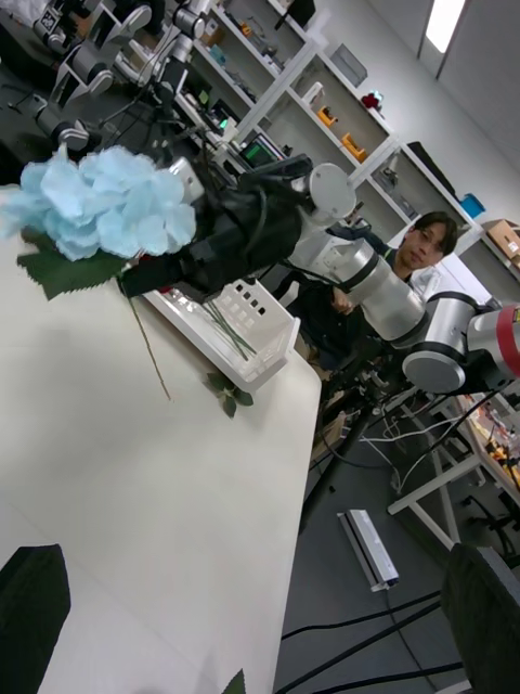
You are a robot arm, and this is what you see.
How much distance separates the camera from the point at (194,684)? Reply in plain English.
The point at (194,684) is at a depth of 1.3 ft.
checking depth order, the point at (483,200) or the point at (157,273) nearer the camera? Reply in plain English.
Comparing the point at (483,200) and the point at (157,273), the smaller distance from the camera belongs to the point at (157,273).
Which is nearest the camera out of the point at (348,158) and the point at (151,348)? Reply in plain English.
Weighing the point at (348,158) against the point at (151,348) for camera distance, the nearer is the point at (151,348).
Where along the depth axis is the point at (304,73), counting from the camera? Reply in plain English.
In this image, the depth of the point at (304,73) is roughly 17.2 ft.
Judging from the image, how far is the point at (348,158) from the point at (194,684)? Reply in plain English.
From the point at (348,158) to the point at (194,684) it is 18.9 ft.
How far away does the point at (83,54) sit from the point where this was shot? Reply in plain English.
The camera depth at the point at (83,54) is 6.7 ft.
